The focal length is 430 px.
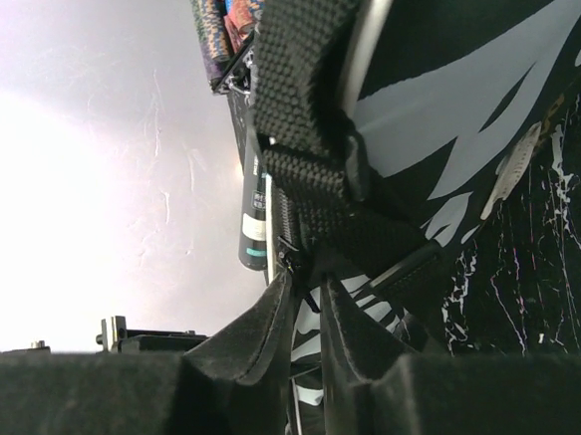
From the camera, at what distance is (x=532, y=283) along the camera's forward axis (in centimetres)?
30.3

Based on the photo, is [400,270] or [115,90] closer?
[400,270]

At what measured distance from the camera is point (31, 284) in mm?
744

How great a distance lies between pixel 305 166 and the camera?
0.106 meters

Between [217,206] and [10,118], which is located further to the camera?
[217,206]

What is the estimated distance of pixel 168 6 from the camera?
2.696 feet

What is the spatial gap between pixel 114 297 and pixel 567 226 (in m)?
0.740

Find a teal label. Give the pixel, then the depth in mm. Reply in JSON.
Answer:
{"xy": [256, 252], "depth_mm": 711}

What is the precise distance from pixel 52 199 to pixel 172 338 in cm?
60.9

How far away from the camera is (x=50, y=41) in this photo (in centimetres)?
74.8

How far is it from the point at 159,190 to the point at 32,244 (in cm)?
22.8

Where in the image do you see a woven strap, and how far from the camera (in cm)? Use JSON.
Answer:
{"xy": [307, 90], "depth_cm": 9.6}

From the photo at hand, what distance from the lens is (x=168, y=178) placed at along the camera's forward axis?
0.828m

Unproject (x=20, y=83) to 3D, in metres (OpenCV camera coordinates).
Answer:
(-0.446, -0.223, 0.732)

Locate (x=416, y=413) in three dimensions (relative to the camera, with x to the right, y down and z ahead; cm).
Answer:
(1.0, 1.5, 3.2)

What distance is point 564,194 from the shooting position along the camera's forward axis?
26.8cm

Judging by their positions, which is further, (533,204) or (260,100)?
(533,204)

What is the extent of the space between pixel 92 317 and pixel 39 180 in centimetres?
25.3

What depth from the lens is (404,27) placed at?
9.6cm
